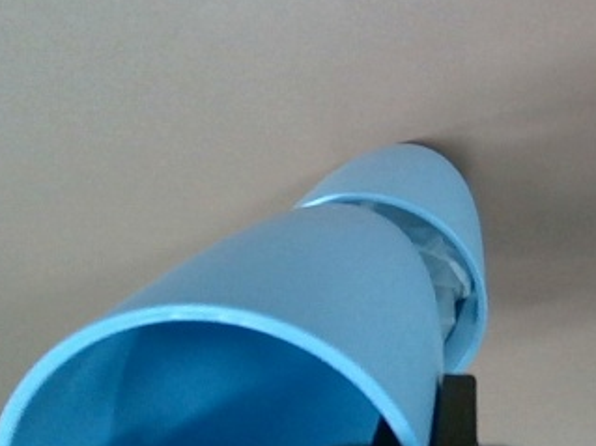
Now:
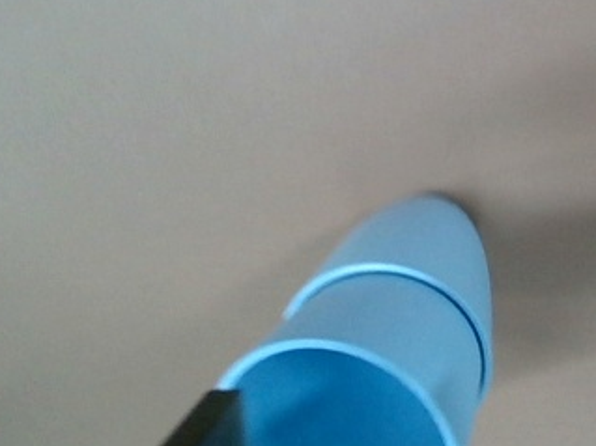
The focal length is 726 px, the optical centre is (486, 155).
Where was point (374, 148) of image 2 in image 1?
[355, 86]
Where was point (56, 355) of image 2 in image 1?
out of view
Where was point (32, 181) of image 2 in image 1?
out of view
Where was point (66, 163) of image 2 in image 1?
[12, 92]
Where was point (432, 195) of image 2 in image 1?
[417, 140]
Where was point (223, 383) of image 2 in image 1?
moved
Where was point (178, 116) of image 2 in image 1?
[138, 44]
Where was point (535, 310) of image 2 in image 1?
[523, 270]
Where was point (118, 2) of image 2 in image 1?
out of view
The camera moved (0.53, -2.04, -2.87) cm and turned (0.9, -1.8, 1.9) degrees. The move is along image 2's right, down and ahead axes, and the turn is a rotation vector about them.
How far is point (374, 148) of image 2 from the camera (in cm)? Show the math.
Match in image 1: (355, 86)
Lens distortion: small
Without the rotation = (355, 86) rotated by (-0.9, 1.8, -1.9) degrees = (377, 102)
Shift in y = 102 − 148 = -46 px
Pixels from centre = 102 − 155 = -53 px
Depth = (focal length × move down − pixels from centre × move ahead) ÷ shift = (726 × (-2.04) − (-53) × (-2.87)) ÷ (-46) = (-1481.04 − 152.11) ÷ (-46) = -1633.15 ÷ (-46) = 35.5 cm
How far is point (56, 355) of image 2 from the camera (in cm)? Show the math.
Match in image 1: out of view, so can't triangulate
Estimated depth ≈ 39.5 cm
